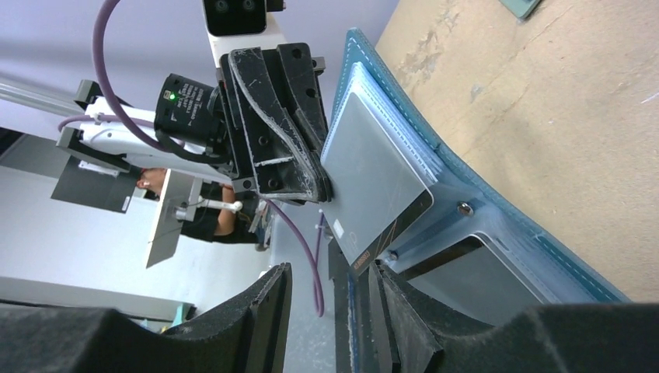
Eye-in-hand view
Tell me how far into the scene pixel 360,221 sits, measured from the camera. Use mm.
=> 158 mm
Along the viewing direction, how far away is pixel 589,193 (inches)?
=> 7.7 in
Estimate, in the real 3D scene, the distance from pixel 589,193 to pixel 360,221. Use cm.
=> 14.2 cm
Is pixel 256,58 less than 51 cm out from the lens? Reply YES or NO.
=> YES
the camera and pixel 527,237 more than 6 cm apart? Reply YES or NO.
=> YES
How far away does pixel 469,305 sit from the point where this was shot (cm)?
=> 13.6 cm
